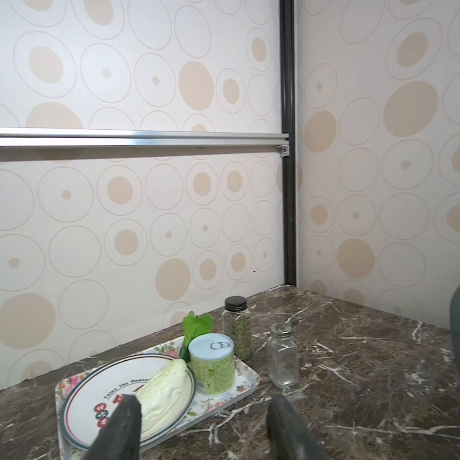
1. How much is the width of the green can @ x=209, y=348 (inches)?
2.7 inches
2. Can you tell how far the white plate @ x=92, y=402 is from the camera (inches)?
17.4 inches
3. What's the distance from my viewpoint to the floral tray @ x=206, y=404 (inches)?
16.9 inches
